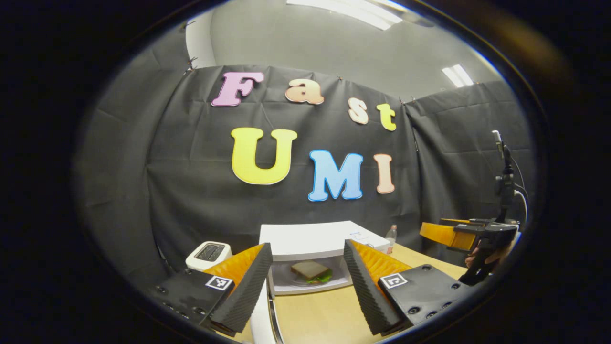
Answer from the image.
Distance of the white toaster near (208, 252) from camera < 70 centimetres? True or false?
True
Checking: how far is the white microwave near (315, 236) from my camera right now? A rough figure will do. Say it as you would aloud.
Fifty centimetres
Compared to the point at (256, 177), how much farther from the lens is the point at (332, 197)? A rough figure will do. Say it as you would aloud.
Thirteen centimetres
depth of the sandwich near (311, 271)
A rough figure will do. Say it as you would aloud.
Fifty centimetres
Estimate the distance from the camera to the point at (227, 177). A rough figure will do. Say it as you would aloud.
Sixty-seven centimetres
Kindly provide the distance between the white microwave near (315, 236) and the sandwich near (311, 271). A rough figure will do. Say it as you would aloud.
Nineteen centimetres
